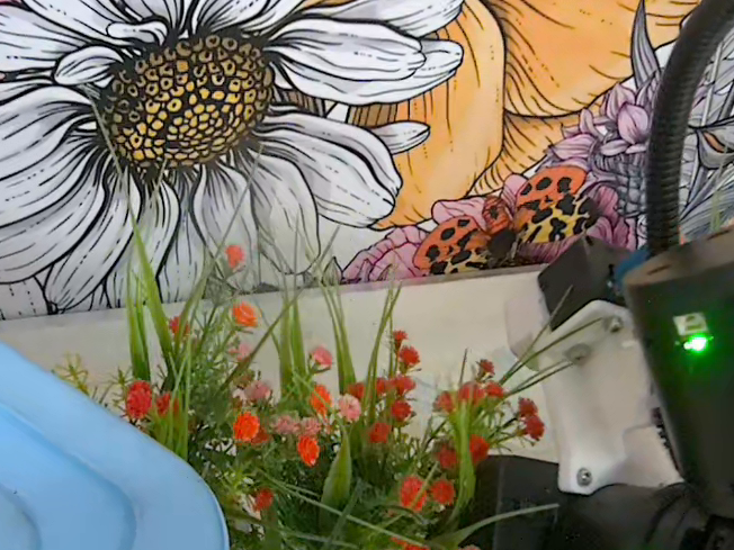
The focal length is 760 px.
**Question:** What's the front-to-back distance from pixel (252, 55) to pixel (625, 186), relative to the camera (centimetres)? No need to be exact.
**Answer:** 18 centimeters

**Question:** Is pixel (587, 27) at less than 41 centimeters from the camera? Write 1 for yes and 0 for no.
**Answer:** 0

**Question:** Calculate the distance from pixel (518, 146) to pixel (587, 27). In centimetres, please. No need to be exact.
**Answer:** 8 centimeters

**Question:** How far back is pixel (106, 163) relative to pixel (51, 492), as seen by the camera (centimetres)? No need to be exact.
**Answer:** 25 centimeters

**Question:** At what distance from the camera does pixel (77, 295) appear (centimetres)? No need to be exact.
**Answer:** 51 centimeters

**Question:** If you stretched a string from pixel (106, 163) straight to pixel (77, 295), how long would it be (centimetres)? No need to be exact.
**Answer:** 10 centimeters

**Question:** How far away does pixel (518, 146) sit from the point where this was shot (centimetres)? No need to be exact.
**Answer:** 57 centimeters

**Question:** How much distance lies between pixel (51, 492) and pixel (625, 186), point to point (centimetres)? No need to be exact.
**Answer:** 53 centimeters

